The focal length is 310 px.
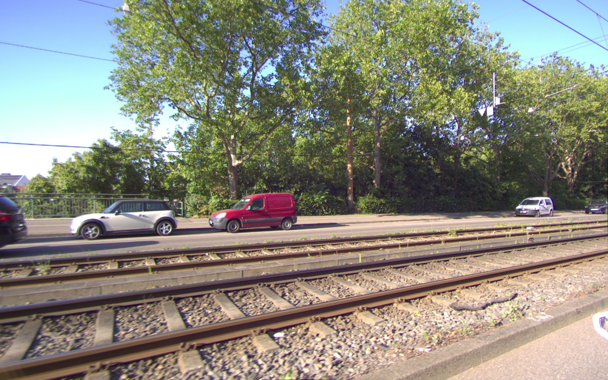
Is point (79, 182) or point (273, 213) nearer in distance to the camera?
point (273, 213)

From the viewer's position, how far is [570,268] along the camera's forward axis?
6.18 metres

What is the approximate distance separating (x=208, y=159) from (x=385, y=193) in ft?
49.4

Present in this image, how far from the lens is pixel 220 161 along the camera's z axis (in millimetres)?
21476

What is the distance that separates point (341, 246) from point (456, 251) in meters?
2.68

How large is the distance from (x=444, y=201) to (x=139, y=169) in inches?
1066

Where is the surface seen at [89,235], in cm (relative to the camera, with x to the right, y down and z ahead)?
(-784, 150, 1129)

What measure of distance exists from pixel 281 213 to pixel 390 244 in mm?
7492

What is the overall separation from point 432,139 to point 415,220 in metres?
12.1

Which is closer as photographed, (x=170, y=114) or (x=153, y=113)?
(x=170, y=114)

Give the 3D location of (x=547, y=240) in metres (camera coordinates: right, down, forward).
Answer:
(7.58, 1.46, 9.79)

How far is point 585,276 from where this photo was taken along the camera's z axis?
5457mm

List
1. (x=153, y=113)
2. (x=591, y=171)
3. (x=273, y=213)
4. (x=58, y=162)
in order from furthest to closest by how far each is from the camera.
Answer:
(x=591, y=171) > (x=153, y=113) > (x=58, y=162) > (x=273, y=213)

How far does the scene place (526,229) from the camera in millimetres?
12217

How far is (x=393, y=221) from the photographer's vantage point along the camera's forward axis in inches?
774

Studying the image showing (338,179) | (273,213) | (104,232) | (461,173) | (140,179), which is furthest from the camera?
(461,173)

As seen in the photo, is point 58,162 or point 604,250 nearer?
point 604,250

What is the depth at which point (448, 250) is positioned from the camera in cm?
723

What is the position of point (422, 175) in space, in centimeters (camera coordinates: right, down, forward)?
(1045, -140, 2799)

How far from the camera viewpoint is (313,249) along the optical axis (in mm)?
8230

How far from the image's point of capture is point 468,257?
7.25m

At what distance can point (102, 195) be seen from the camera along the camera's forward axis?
18853 mm

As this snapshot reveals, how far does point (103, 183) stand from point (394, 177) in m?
21.4
